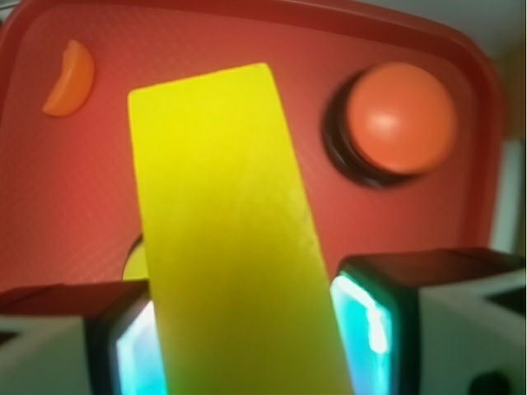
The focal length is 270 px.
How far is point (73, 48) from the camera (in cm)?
18.2
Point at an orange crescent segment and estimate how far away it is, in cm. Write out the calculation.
Pixel: (70, 90)
Opposite edges: (60, 115), (85, 48)
Span in pixels = √((85 − 60)² + (115 − 48)²) = 72 px
Actual span ≈ 5.2 cm
Depth = focal length × actual span ÷ span in pixels = 270 × 5.2 ÷ 72 = 19.5 cm
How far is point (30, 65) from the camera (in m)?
0.199
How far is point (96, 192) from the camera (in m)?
0.200
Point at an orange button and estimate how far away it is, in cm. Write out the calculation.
Pixel: (399, 109)
Opposite edges: (401, 62), (401, 173)
Span in pixels = 173 − 62 = 111 px
Actual span ≈ 7.0 cm
Depth = focal length × actual span ÷ span in pixels = 270 × 7.0 ÷ 111 = 17.0 cm
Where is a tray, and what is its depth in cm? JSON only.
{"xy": [70, 222], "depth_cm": 20.0}
